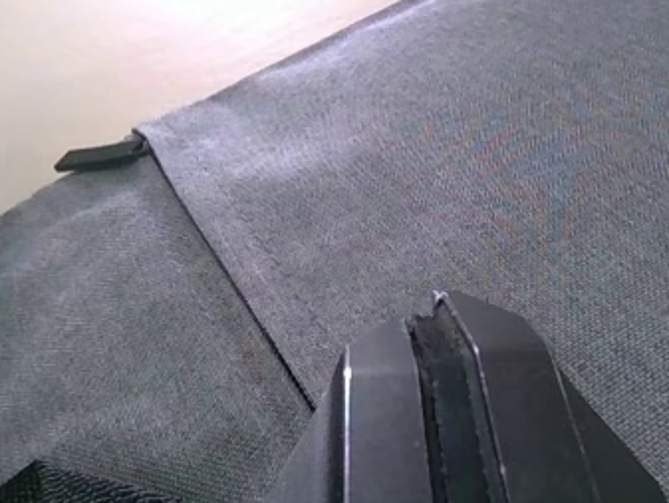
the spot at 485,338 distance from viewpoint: 77 mm.
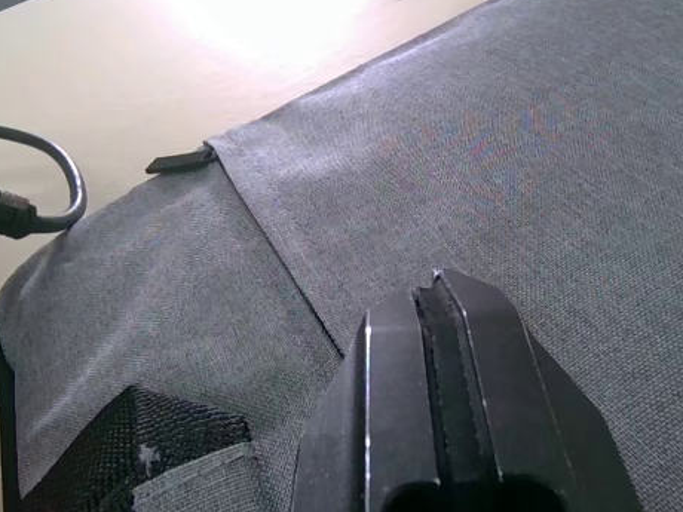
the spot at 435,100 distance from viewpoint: 163 mm.
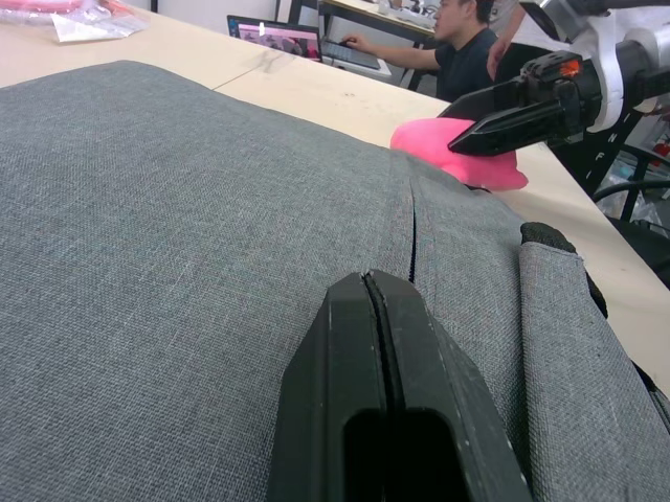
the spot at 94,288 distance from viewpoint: 97 mm.
